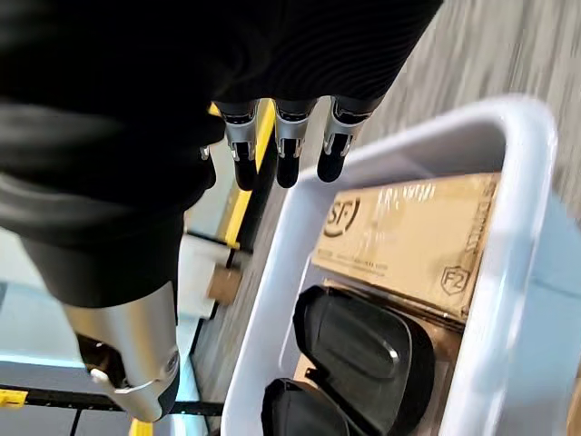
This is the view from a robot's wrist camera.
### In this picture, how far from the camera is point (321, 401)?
Around 39.1 centimeters.

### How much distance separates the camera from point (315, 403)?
Looks like 40.0 centimeters.

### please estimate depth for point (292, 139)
Approximately 14.8 centimeters.

